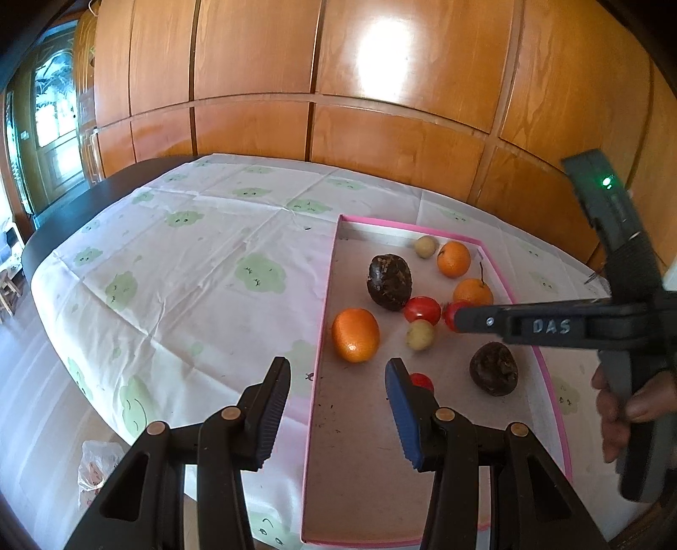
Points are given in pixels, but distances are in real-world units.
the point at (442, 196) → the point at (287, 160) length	13.6 in
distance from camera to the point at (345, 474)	5.0 in
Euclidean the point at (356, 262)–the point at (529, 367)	8.0 in
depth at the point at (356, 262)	10.6 in
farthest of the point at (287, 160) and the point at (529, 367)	the point at (287, 160)
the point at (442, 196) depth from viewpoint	18.5 in
